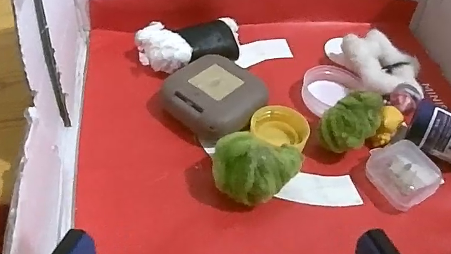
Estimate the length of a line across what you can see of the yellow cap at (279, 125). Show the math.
True size ≈ 3.1 cm
Edges: (252, 116), (309, 135)
Size in pixels = √((309 − 252)² + (135 − 116)²) = 60 px
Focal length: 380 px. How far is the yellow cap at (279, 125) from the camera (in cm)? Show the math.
Distance from the camera = focal length × true size ÷ size in pixels = 380 × 3.1 ÷ 60 = 19.6 cm
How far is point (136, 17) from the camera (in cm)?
24.8
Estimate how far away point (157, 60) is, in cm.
21.8
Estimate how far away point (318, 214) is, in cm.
17.1
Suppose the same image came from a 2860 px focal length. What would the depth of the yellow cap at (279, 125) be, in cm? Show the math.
Distance from the camera = focal length × true size ÷ size in pixels = 2860 × 3.1 ÷ 60 = 147.8 cm
